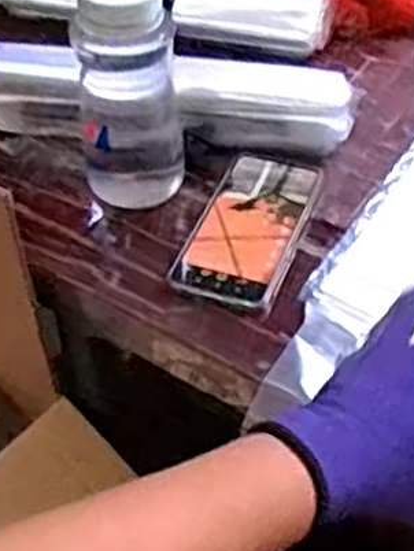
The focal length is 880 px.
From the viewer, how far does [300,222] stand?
0.702 metres

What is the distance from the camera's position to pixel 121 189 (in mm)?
744

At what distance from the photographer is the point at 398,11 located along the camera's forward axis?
2.878 ft

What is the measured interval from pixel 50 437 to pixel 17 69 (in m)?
0.313

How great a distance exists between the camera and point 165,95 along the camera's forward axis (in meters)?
0.714

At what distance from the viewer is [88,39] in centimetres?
64.1

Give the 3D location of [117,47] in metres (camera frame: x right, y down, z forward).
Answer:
(-0.062, -0.161, 0.645)

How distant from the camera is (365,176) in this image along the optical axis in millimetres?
773

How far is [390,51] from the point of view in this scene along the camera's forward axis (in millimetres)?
888

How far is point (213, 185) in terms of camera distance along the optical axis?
0.747 meters

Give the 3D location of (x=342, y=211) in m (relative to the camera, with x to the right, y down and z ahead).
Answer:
(0.113, -0.053, 0.734)

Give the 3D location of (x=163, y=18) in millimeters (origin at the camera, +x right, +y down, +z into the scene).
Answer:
(-29, -181, 643)

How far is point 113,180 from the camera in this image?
29.19 inches

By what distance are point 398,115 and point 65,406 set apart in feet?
1.314

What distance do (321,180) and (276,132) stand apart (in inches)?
2.41

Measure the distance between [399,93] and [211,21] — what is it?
0.189 metres
